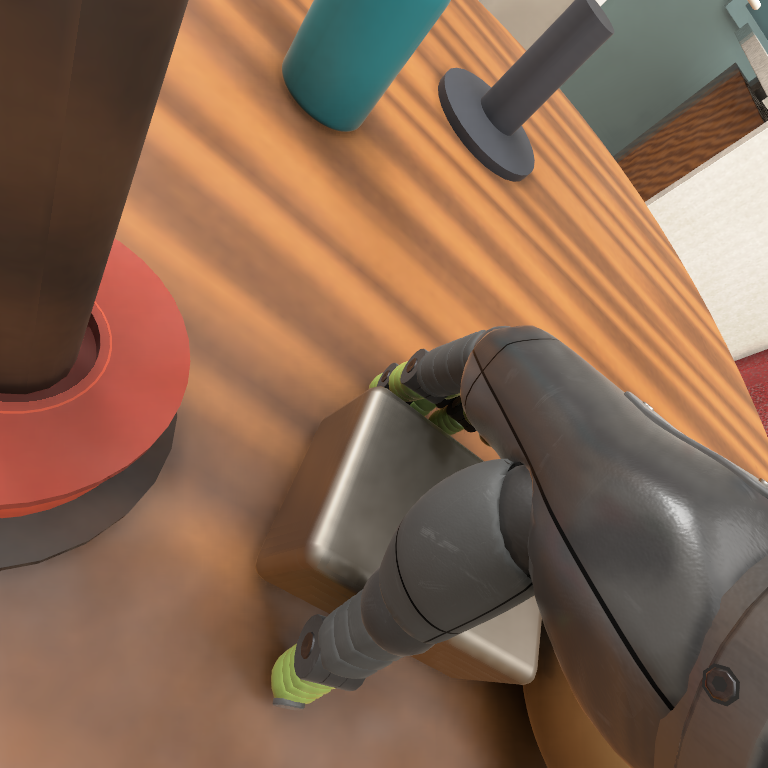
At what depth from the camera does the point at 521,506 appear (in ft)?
0.30

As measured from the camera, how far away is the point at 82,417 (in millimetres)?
108

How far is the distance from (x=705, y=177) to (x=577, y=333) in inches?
44.05

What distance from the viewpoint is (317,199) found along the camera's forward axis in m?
0.26

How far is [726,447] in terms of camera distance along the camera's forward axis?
47.8cm

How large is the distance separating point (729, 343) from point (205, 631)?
1.76 meters

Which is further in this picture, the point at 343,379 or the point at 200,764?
the point at 343,379

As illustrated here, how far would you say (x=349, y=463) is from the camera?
0.510 feet

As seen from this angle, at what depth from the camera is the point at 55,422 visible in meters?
0.10

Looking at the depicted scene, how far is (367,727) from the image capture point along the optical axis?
17.1 cm

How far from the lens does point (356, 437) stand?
16.2 centimetres

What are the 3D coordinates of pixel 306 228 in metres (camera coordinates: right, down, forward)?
(-0.039, -0.079, 0.247)

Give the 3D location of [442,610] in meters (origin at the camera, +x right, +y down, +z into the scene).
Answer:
(0.012, 0.048, 0.103)

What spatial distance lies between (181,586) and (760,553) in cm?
15.0

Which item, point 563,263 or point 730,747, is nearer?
point 730,747

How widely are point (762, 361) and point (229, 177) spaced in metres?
1.73

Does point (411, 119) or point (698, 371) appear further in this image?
point (698, 371)

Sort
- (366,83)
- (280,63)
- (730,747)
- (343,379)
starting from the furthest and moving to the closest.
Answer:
(280,63) > (366,83) > (343,379) > (730,747)

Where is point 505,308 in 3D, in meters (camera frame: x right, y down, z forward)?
(0.083, -0.052, 0.331)

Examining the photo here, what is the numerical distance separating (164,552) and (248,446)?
46 millimetres

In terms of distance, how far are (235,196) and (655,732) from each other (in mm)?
235

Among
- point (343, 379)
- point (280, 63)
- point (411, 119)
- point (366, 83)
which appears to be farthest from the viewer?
point (411, 119)

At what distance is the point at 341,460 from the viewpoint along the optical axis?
157 mm
